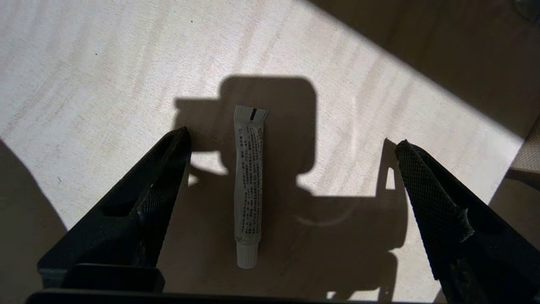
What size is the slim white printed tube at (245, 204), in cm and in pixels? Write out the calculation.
Actual size ≈ 8.1 cm
Opposite edges: (242, 267), (251, 108)
Size in the image = √((251 - 242)² + (267 - 108)²) = 159 px
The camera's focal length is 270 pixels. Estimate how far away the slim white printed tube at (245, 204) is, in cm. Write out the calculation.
Depth = focal length · actual size / size in the image = 270 · 8.1 / 159 = 13.8 cm
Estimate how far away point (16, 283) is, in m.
0.13
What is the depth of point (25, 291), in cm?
13.2
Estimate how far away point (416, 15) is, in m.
0.13
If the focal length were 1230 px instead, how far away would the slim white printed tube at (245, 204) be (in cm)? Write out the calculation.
Depth = focal length · actual size / size in the image = 1230 · 8.1 / 159 = 62.7 cm
